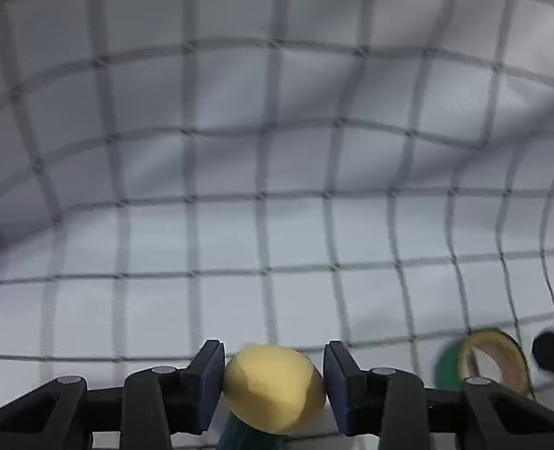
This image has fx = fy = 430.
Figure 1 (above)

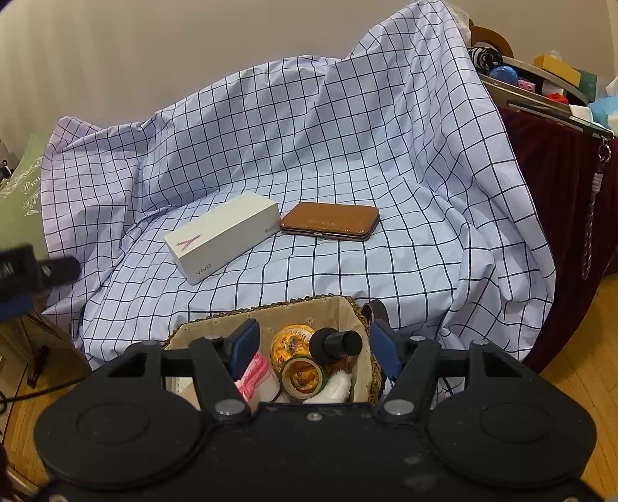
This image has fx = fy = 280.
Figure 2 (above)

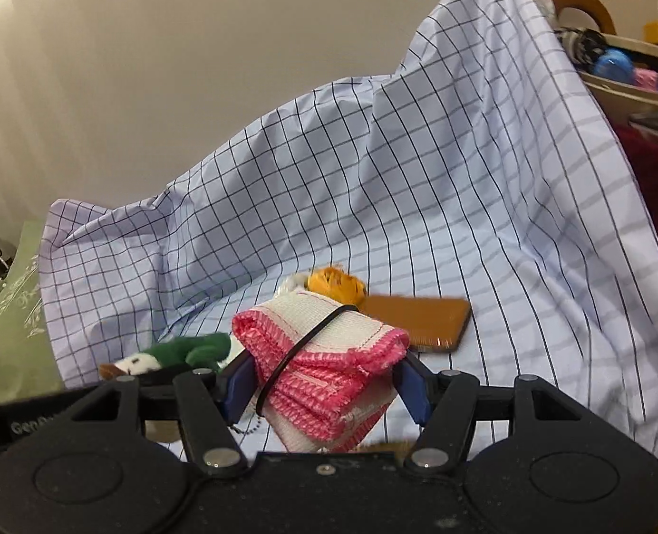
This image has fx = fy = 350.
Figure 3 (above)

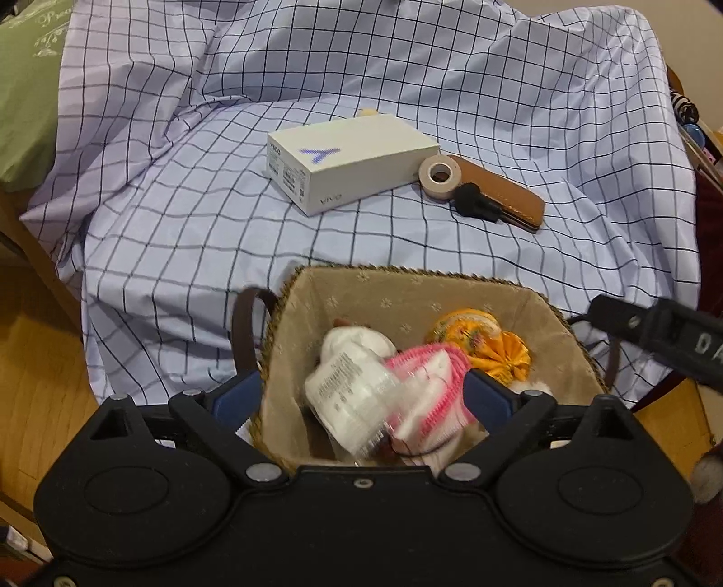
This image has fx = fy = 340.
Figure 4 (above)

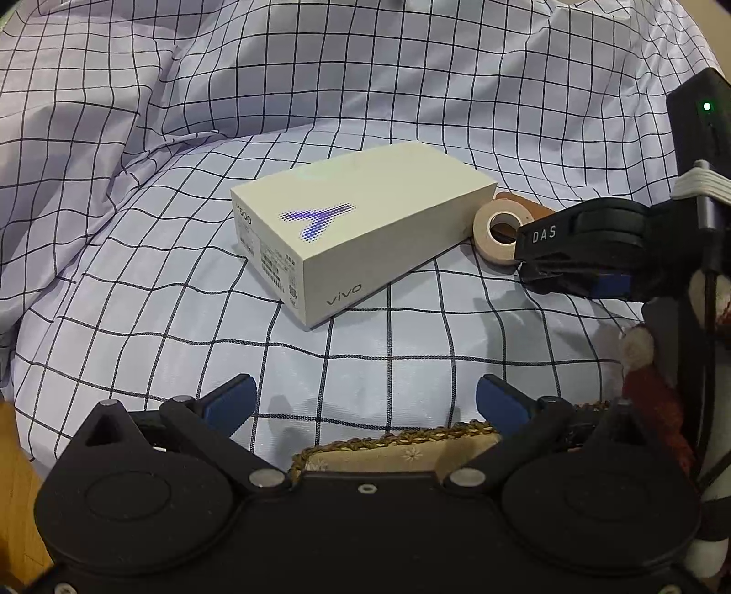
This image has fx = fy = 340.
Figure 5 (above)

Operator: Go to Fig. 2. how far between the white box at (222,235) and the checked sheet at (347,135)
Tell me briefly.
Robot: Roughly 33.7 centimeters in a straight line.
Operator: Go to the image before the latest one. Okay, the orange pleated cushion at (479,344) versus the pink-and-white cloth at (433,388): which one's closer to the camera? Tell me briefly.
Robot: The pink-and-white cloth is in front.
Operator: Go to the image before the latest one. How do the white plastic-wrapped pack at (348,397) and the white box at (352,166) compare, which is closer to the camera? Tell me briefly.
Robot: The white plastic-wrapped pack.
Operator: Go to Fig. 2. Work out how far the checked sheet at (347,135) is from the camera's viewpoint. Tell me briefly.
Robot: The depth is 55.9 centimeters.
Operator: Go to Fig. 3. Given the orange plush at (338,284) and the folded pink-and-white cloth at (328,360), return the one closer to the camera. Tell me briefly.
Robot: That's the folded pink-and-white cloth.
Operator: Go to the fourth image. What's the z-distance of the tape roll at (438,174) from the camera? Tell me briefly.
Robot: About 36.2 centimeters.
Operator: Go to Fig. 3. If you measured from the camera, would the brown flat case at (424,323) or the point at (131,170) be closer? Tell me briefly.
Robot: Closer: the brown flat case at (424,323)
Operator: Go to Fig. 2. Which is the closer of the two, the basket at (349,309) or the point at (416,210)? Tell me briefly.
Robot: The basket at (349,309), it seems.
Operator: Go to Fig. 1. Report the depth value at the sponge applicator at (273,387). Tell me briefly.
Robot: 12.2 centimeters from the camera.
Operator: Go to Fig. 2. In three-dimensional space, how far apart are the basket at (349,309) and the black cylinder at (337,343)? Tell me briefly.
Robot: Looks like 5.4 centimeters.
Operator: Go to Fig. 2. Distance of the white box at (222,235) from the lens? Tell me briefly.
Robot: About 39.6 centimeters from the camera.
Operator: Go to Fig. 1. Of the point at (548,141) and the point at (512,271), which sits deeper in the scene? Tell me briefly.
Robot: The point at (512,271) is the more distant one.
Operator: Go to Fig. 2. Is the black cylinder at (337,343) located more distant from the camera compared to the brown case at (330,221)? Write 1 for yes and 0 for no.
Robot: 0
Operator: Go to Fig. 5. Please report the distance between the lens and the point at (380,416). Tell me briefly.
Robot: I'd say 15.5 centimeters.
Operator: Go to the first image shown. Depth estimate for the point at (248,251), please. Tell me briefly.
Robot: The camera is 20.3 centimeters from the point at (248,251).
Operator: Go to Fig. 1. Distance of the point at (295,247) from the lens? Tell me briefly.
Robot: Its depth is about 20.7 centimeters.
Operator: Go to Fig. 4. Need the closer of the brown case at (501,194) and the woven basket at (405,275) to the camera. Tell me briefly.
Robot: The woven basket is closest.
